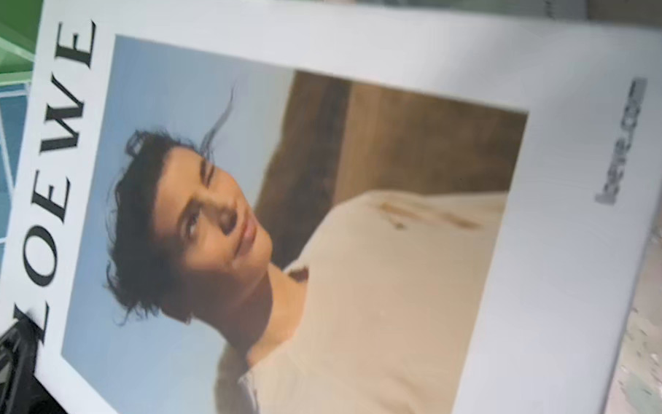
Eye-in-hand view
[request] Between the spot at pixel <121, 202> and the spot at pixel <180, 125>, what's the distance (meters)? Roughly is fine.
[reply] 0.04 m
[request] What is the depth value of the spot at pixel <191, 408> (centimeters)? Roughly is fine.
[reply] 17 cm
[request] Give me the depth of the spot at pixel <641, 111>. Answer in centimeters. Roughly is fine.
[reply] 8 cm
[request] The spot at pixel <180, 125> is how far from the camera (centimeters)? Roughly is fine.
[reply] 17 cm
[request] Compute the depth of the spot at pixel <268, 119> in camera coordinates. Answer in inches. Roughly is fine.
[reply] 6 in
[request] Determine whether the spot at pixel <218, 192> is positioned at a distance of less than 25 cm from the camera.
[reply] Yes
